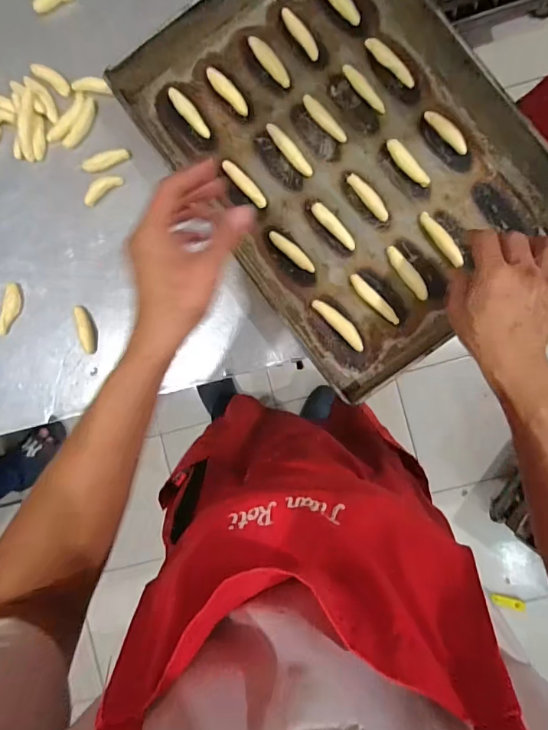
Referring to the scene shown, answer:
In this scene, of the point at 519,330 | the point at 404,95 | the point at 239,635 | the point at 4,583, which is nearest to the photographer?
the point at 239,635

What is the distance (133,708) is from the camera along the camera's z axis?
211 mm

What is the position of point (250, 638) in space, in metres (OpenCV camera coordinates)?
(-0.013, 0.156, 0.255)

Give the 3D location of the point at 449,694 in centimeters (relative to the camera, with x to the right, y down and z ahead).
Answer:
(8.1, 15.1, 20.4)

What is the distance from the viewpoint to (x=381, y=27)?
53.0 cm

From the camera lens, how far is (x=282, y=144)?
542 millimetres

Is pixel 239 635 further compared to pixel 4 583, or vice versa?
pixel 4 583

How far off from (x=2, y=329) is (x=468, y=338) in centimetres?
58.5

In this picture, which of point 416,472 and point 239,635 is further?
point 416,472

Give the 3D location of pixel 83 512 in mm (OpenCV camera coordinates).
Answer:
(-147, 113, 344)

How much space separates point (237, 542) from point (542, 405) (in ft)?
0.958

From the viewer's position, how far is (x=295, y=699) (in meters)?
0.205

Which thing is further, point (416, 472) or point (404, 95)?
point (416, 472)

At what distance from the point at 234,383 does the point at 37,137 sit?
967 millimetres

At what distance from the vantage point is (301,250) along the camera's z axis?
54.9cm

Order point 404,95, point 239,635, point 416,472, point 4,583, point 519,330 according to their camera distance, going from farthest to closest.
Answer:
point 416,472 → point 404,95 → point 519,330 → point 4,583 → point 239,635

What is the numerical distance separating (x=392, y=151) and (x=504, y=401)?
1.109ft

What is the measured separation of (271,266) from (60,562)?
15.21 inches

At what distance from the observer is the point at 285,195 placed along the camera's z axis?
1.809ft

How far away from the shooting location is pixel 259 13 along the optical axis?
1.773ft

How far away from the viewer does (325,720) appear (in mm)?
193

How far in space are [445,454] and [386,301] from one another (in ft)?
3.572

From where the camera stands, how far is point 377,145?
536 millimetres
